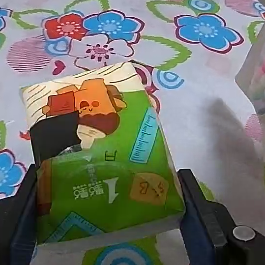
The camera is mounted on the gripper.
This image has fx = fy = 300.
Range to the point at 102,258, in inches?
It's roughly 7 inches from the lens.
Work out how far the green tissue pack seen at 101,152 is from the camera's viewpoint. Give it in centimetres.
Somewhere near 11 centimetres.
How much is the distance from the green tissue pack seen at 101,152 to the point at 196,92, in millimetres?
Estimated: 179 millimetres.
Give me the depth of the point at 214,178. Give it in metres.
0.21 metres, roughly.
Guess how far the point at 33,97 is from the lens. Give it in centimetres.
Depth: 12 centimetres.
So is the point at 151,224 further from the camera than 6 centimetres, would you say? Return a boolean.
True
